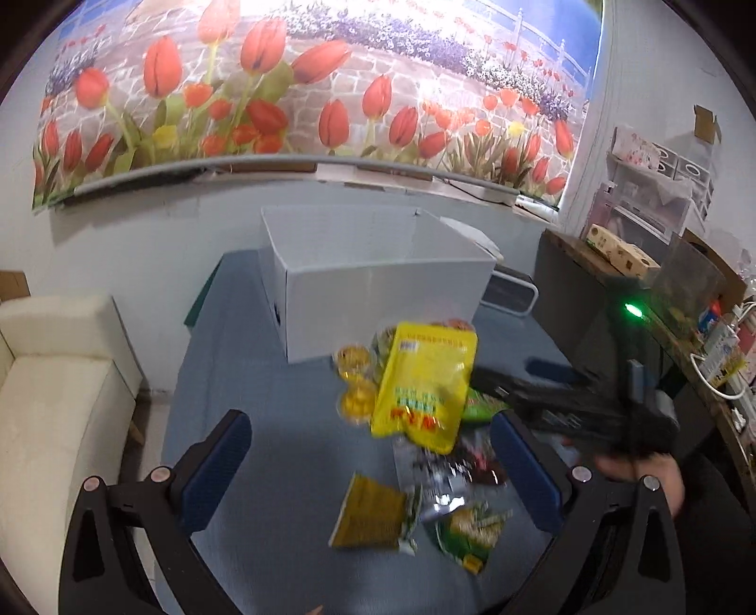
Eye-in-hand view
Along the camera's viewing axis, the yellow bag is 0.276 meters out.
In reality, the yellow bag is 0.084 meters wide.
